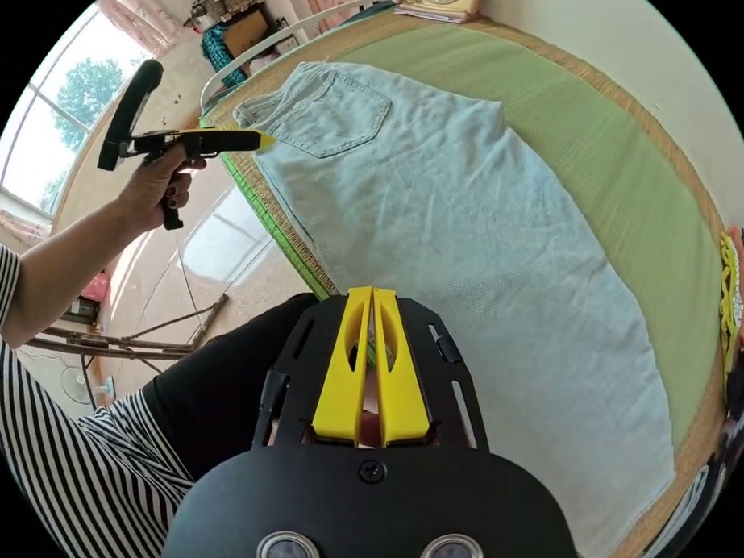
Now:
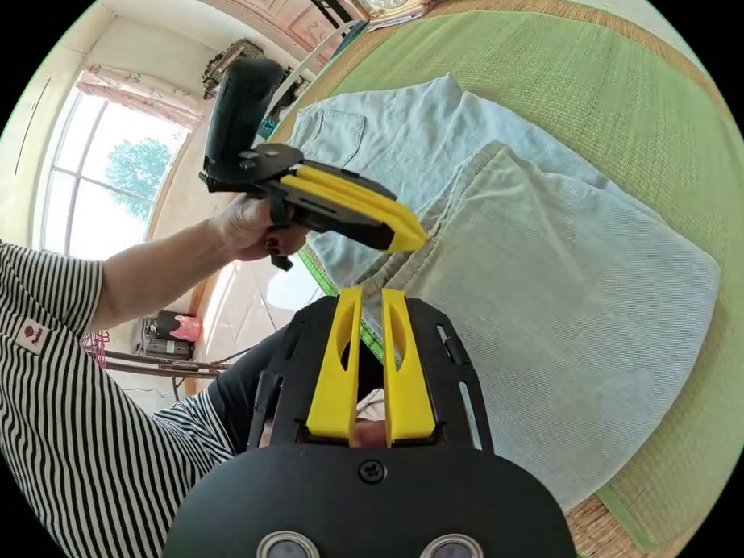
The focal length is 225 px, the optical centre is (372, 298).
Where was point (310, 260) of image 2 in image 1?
[295, 252]
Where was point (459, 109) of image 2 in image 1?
[501, 142]
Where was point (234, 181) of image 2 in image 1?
moved
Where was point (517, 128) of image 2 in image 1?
[554, 190]
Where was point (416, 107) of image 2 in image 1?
[457, 119]
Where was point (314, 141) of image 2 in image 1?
[316, 103]
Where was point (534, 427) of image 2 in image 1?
[528, 450]
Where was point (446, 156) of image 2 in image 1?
[481, 186]
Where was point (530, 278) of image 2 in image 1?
[544, 332]
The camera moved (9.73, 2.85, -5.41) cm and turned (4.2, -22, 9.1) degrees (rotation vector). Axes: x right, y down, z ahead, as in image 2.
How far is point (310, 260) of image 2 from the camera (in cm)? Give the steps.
Same point in image 1: (295, 252)
Lens distortion: small
Corrected for the turn = (295, 252) rotated by (-4.2, 22, -9.1) degrees = (380, 276)
Shift in x = 380 − 310 = 70 px
Pixels from centre = 380 − 372 = 8 px
Depth = (focal length × move right − pixels from centre × move ahead) / shift = (225 × 9.73 − 8 × (-5.41)) / 70 = (2189.25 − (-43.28)) / 70 = 2232.53 / 70 = 31.9 cm
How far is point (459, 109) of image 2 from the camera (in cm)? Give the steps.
Same point in image 1: (501, 142)
Lens distortion: too large to triangulate
Depth by eye ≈ 22.0 cm
